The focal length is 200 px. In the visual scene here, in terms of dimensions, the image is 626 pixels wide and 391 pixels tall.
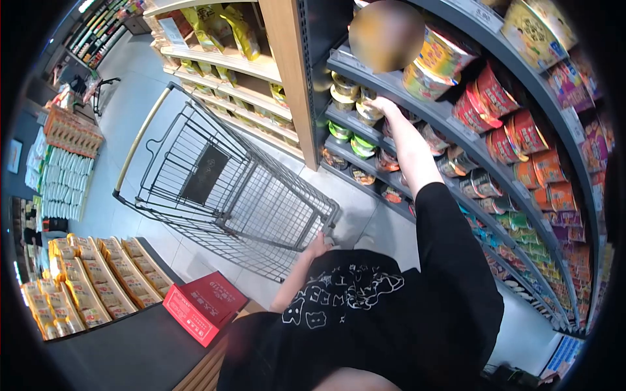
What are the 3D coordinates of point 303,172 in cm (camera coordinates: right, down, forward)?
(-7.3, -17.1, 140.8)

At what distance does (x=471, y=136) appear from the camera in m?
0.398

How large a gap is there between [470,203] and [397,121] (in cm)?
61.1

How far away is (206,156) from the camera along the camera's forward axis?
29.19 inches

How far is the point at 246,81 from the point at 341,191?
3.090ft

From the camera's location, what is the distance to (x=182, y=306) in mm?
751

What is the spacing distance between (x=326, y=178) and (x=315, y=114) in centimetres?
73.2

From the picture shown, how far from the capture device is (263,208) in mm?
961

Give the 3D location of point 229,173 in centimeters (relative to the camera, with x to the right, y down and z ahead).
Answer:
(-41.0, -11.2, 90.2)

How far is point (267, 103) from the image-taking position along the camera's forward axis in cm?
76.4

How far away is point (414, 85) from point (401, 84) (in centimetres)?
4.4

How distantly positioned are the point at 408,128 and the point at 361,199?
1.026 meters

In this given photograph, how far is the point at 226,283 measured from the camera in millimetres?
1255

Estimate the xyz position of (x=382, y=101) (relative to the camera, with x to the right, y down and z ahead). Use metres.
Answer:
(0.188, -0.261, 0.482)

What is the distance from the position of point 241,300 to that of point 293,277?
3.188 feet

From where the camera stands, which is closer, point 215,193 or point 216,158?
point 216,158

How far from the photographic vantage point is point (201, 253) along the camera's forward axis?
1.296 meters

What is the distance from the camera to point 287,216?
3.098ft

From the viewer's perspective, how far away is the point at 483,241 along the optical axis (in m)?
0.909
